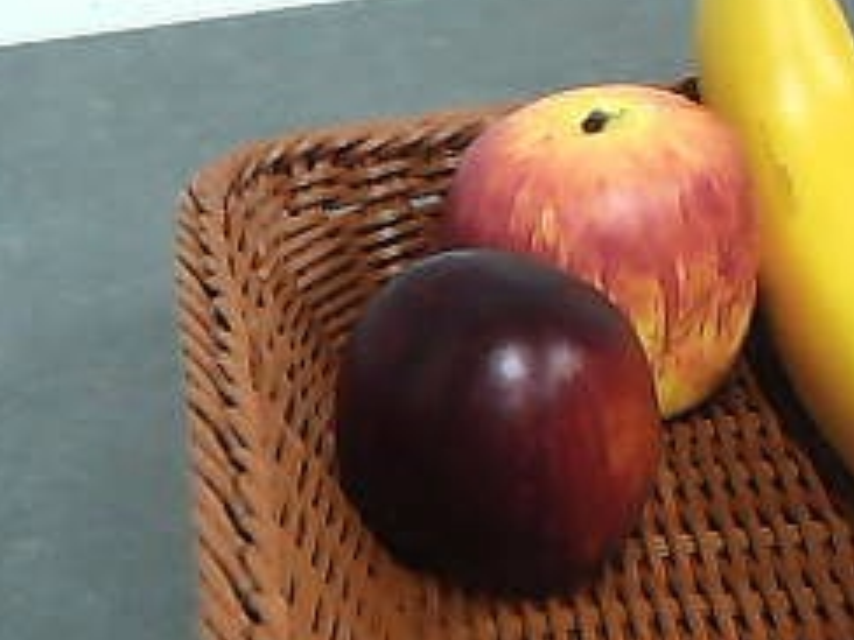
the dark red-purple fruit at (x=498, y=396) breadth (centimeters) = 6.2
